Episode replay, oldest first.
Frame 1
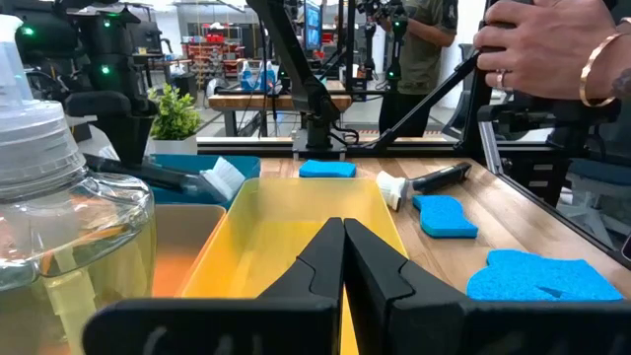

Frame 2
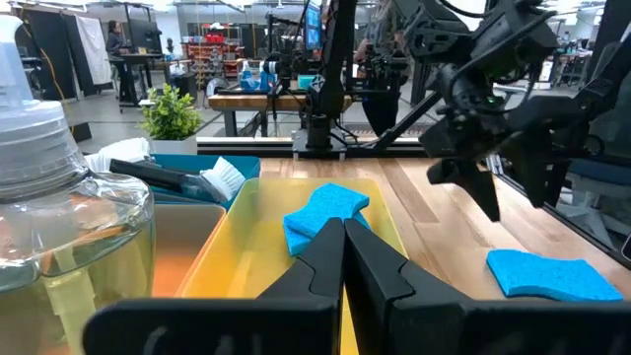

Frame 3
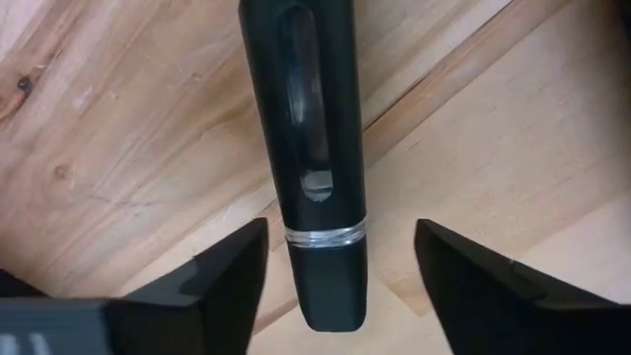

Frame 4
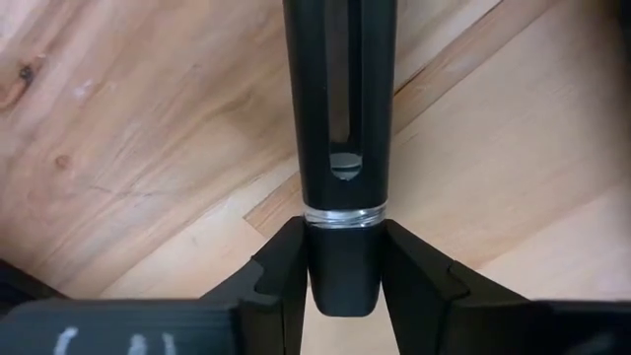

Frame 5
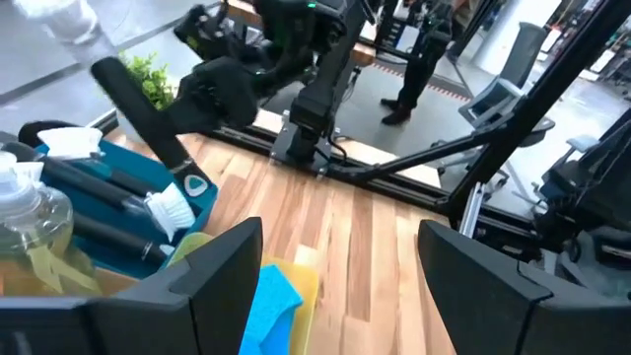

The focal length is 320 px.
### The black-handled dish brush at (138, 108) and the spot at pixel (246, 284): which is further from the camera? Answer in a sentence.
The black-handled dish brush at (138, 108) is the more distant one.

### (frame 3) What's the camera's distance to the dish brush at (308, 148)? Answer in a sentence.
It's 82 mm away.

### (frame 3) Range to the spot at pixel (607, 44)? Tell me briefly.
Depth: 102 mm.

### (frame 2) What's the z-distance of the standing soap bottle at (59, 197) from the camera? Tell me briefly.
Close to 101 mm.

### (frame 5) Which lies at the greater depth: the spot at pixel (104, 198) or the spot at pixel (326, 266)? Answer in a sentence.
The spot at pixel (326, 266) is deeper.

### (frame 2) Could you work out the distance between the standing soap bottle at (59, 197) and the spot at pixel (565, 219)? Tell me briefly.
Estimated: 633 mm.

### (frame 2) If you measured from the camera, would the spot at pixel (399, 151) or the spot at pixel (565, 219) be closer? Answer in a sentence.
The spot at pixel (565, 219) is nearer.

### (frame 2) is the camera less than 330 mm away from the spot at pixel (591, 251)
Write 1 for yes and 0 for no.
0

